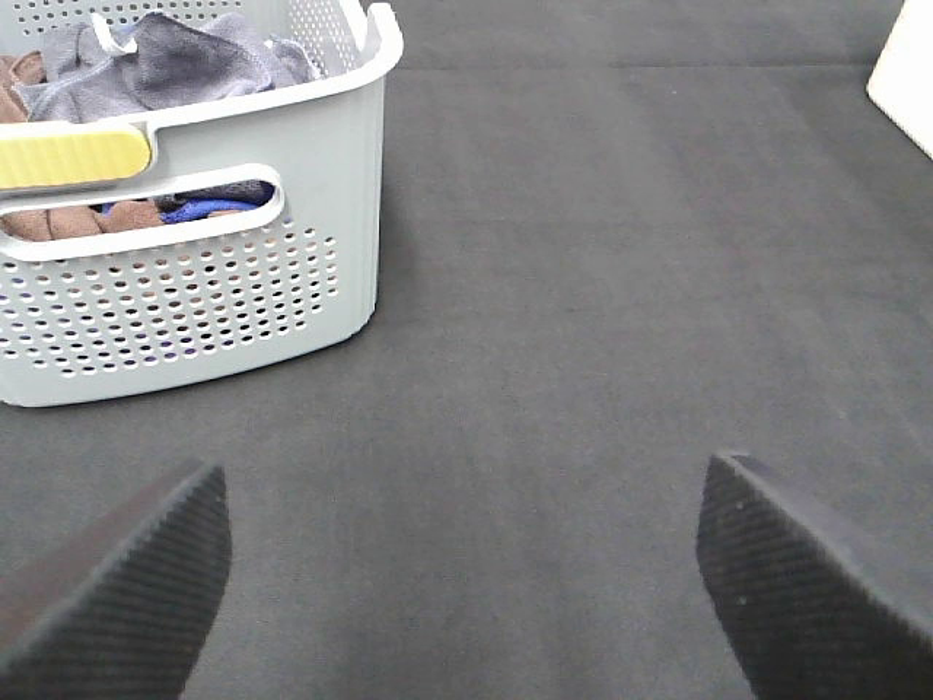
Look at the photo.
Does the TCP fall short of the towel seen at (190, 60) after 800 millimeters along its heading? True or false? false
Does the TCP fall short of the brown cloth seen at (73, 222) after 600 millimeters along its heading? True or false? false
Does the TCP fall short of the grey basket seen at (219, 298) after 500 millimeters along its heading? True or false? false
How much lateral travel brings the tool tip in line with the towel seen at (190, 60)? 17.2 centimeters left
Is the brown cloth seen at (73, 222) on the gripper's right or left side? left
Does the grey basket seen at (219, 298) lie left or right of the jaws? left
